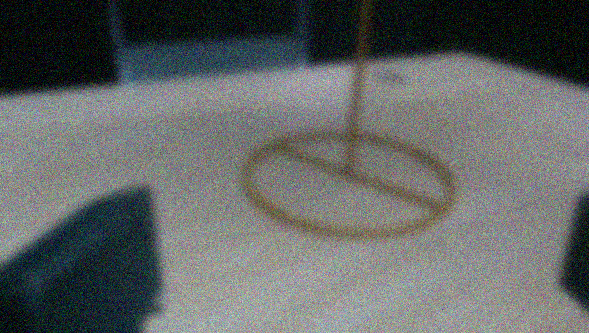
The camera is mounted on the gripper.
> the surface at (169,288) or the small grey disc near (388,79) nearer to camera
the surface at (169,288)
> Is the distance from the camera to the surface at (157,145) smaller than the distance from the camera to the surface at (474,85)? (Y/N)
Y
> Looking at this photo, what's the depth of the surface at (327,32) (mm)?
~2506 mm
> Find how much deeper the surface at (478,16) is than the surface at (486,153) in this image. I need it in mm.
~1147 mm
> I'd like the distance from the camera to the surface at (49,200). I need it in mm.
~288 mm
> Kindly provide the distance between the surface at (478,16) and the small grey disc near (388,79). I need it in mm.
~1161 mm
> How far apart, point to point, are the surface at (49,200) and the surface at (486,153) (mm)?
~350 mm
